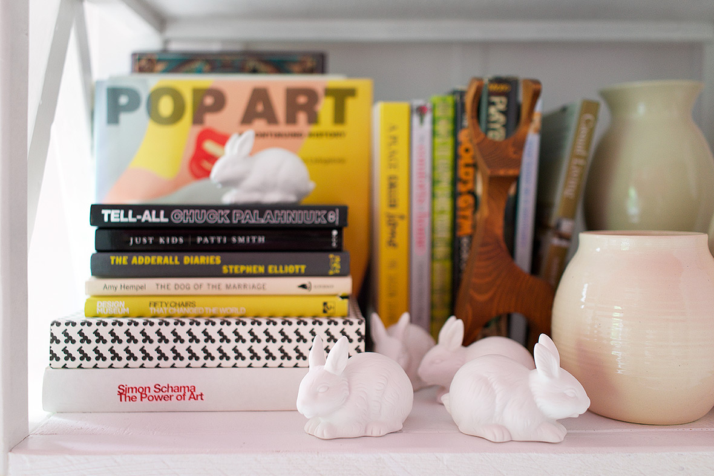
**Question:** In the real world which is larger: the white book spine at (219,285) or the small white bunny statue at (516,397)?
Options: the small white bunny statue | the white book spine
**Answer:** the white book spine

**Question:** Compute the real length of the black and white patterned box.
Options: 40cm | 25cm
**Answer:** 25cm

**Question:** What's the biggest dimension of the stack of books at (203,309)?
Options: 102cm | 25cm | 51cm
**Answer:** 25cm

**Question:** The white book spine at (219,285) — depth?
Options: 31cm | 56cm | 17cm | 102cm
**Answer:** 56cm

